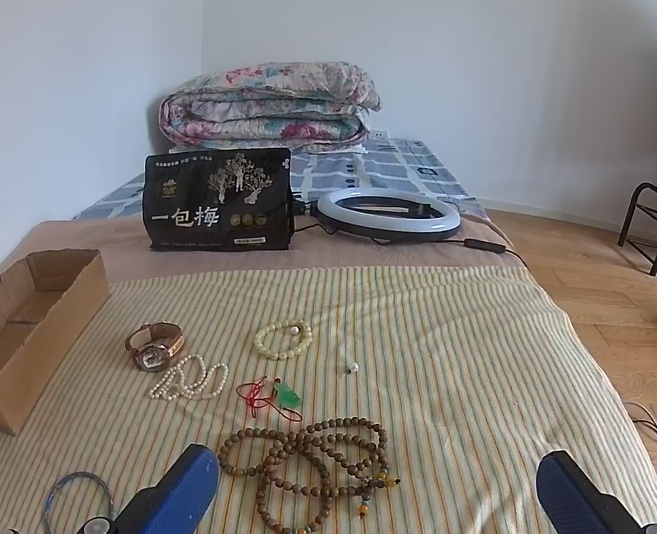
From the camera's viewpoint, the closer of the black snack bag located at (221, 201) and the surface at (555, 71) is the black snack bag located at (221, 201).
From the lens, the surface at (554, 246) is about 1473 mm away.
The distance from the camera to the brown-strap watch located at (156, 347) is 340 mm.
